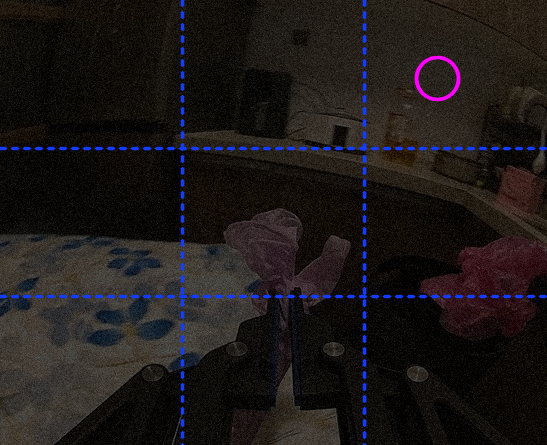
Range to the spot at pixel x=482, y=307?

12.4 centimeters from the camera.

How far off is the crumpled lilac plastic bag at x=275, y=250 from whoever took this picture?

Close to 14.4 centimeters.

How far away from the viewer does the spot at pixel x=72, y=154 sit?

84.9 centimeters.

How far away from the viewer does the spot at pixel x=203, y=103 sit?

I'd say 97.4 centimeters.

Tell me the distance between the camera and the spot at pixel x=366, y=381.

The camera is 5.9 centimeters from the spot at pixel x=366, y=381.

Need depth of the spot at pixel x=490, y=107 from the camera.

It's 98.2 centimeters away.

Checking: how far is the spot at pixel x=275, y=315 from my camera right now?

Its depth is about 9.6 centimeters.

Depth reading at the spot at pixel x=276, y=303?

It's about 10.7 centimeters away.

